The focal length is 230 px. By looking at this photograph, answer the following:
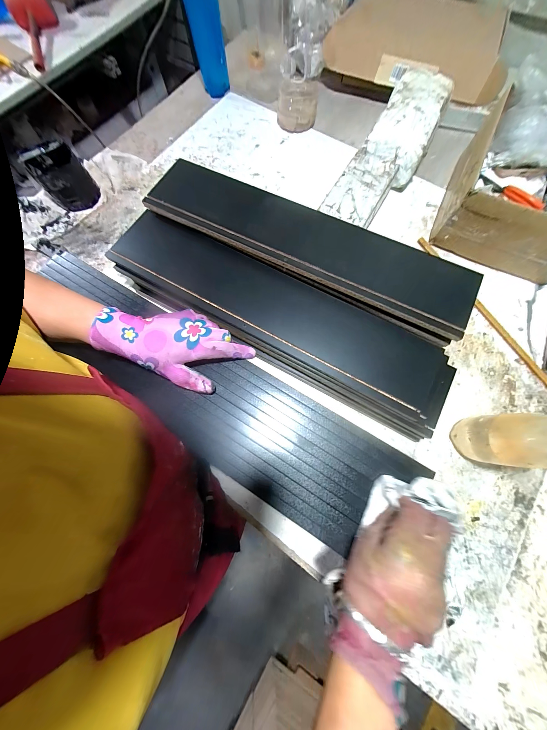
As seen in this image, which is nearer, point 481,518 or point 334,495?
point 334,495

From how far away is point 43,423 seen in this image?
0.528 ft

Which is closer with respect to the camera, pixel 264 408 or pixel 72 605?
pixel 72 605

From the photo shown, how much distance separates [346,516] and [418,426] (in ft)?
0.625

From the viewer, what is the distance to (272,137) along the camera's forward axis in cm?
63.6

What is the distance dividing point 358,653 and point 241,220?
1.900ft

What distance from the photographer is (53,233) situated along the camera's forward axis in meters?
0.566

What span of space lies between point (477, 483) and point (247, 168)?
0.853m

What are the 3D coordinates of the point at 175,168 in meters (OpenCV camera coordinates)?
(-0.207, -0.417, 0.492)

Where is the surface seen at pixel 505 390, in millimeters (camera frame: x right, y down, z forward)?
(435, 48, 435)

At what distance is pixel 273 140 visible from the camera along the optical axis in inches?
24.95

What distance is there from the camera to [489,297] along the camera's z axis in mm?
483

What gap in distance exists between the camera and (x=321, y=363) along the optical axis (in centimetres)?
37.6

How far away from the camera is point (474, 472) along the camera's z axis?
39.7 centimetres

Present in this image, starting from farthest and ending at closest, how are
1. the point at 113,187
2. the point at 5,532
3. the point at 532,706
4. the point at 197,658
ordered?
the point at 197,658 > the point at 113,187 > the point at 532,706 > the point at 5,532

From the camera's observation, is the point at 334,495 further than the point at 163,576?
Yes

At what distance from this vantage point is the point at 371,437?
0.934 ft

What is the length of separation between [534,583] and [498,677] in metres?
0.141

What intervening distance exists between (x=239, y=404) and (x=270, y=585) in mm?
1240

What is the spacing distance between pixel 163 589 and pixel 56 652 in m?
0.072

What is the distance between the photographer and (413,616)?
187mm

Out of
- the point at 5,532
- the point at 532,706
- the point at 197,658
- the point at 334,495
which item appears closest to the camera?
the point at 5,532

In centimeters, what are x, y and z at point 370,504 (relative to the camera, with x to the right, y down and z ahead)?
(11.1, 15.8, 26.4)
